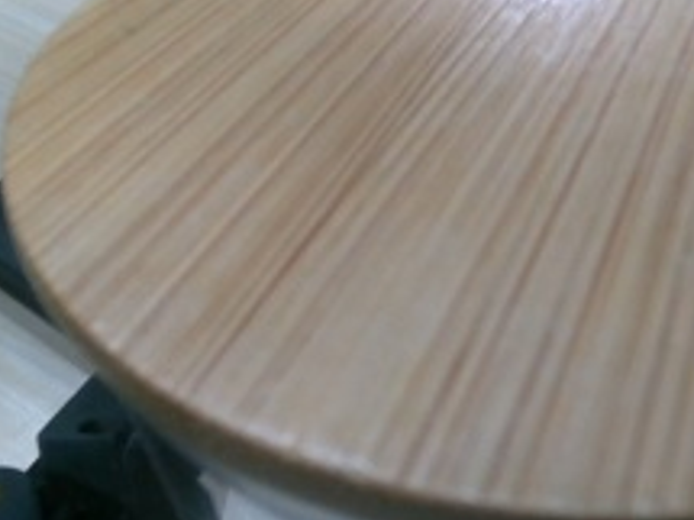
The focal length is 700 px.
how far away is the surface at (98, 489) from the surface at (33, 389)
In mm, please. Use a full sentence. The vector from the surface at (33, 389) to the surface at (98, 489) has a length of 186 millimeters.
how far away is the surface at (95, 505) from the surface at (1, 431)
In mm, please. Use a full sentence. The vector from the surface at (1, 431) to the surface at (95, 505) has a length of 180 millimeters.
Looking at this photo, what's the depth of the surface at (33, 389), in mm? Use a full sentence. From the look of it, the surface at (33, 389) is 242 millimeters from the camera.
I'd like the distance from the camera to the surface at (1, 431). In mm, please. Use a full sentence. Along the camera's viewing axis, the surface at (1, 431) is 232 millimeters out.
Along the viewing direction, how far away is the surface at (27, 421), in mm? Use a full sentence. The distance from the camera to the surface at (27, 421) is 234 millimeters.
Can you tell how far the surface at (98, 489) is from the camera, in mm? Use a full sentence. The camera sees the surface at (98, 489) at a depth of 76 millimeters.
